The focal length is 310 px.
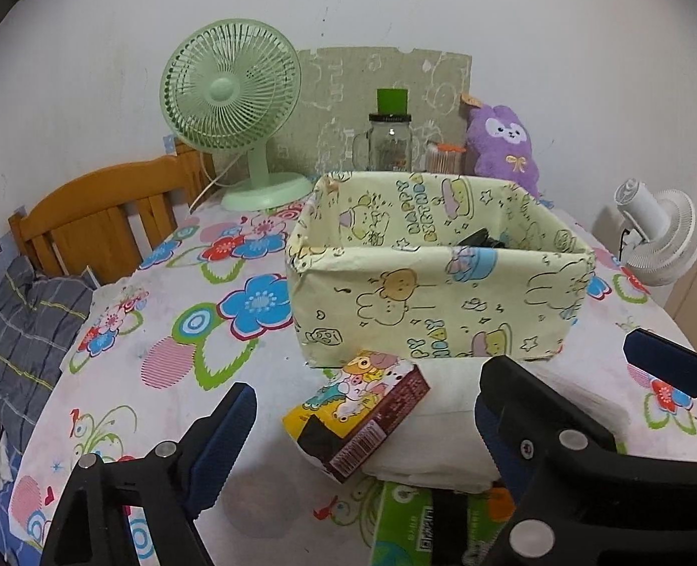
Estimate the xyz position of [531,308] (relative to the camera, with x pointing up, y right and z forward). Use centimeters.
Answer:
(-1.5, 11.8, 17.3)

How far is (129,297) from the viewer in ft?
1.02

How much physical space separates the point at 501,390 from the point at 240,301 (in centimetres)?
26.1

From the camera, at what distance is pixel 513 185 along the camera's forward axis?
0.27 metres

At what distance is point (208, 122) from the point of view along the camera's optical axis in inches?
14.49

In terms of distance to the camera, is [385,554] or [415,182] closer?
[385,554]

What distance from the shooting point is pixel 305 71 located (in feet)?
1.68

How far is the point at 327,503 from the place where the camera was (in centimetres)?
13.8

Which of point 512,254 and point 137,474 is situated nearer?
point 137,474

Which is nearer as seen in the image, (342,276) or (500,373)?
(500,373)

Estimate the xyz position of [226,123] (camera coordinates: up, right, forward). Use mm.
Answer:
(230, -175, 374)

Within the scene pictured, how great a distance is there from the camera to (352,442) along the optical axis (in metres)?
0.13

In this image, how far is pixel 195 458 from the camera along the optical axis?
67 mm

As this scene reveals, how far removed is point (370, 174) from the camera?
278 millimetres

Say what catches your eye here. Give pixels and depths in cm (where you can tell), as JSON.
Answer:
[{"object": "green cup", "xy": [392, 102], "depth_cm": 44.0}, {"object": "green fan", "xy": [233, 103], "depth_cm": 35.4}, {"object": "pale yellow cartoon-print fabric box", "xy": [440, 298], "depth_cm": 17.1}, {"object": "green tissue pack", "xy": [405, 539], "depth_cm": 10.1}, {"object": "snack box", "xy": [360, 418], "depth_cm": 13.9}, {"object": "wooden headboard", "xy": [95, 218]}]

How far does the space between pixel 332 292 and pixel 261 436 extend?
0.341ft

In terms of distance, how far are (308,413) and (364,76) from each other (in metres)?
0.61

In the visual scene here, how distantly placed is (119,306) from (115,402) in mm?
149
